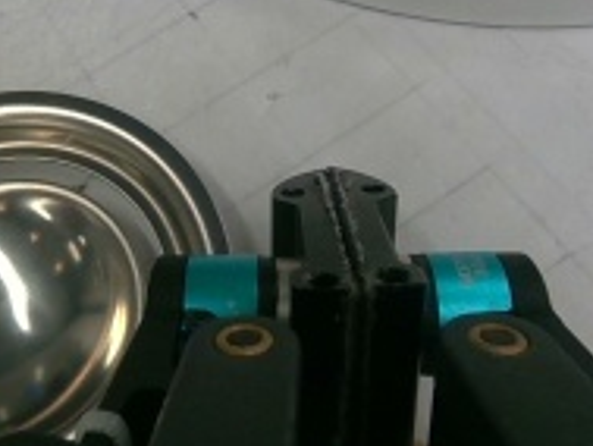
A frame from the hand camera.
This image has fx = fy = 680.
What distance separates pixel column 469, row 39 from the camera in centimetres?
12.6 centimetres, roughly.
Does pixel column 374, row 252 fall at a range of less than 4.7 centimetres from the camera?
no
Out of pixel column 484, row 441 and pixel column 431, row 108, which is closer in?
Looks like pixel column 484, row 441.
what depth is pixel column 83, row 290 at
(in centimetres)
That's 9.5 centimetres.
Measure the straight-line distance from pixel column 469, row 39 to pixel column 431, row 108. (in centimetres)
approx 1.6 centimetres
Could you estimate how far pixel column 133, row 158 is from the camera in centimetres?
10.3 centimetres.
